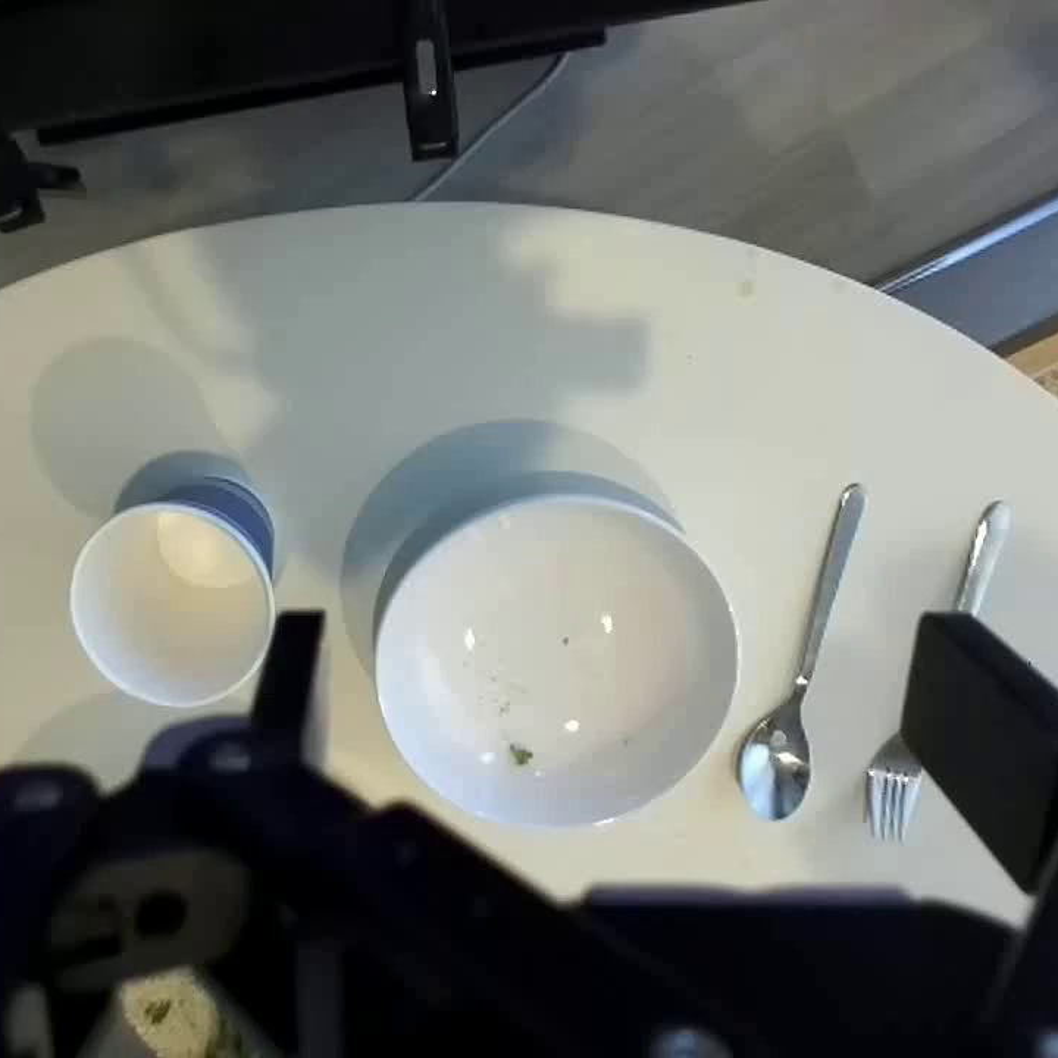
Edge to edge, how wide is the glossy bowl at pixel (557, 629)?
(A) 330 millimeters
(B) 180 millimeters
(B)
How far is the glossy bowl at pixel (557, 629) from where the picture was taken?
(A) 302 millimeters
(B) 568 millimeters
(B)
